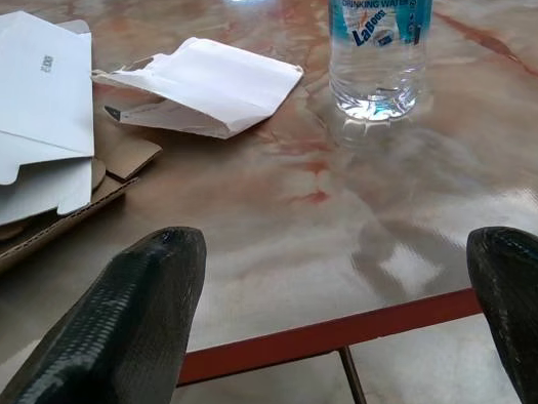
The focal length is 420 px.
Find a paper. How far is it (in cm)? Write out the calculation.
Pixel: (218, 89)
Opposite edges: (112, 72), (283, 99)
Size in pixels = sqrt((283 - 112)^2 + (99 - 72)^2) = 173 px
Physical size ≈ 10.0 cm
Depth = focal length * physical size / size in pixels = 420 * 10.0 / 173 = 24.3 cm
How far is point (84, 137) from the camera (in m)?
0.219
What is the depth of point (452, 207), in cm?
17.7
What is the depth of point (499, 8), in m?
0.355
